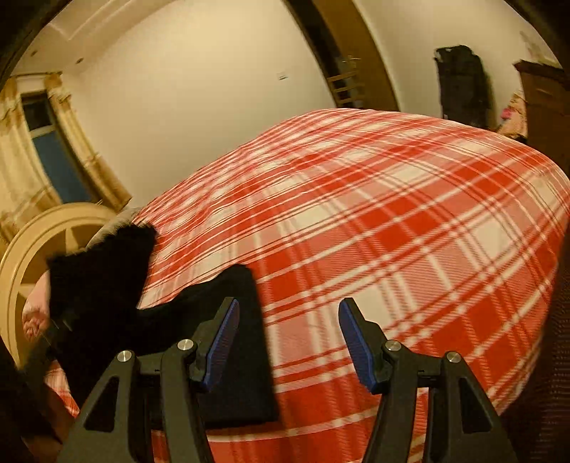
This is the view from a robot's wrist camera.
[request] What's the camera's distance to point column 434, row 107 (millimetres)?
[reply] ~1669 millimetres
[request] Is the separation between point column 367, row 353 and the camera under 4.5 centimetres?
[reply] no
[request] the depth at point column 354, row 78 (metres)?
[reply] ~1.756 metres
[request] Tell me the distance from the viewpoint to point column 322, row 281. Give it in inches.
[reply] ~8.6 inches
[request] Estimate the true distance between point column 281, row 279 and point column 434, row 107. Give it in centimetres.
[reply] ~270.1 centimetres
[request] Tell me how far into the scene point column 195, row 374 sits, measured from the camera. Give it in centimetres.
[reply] ~6.2 centimetres
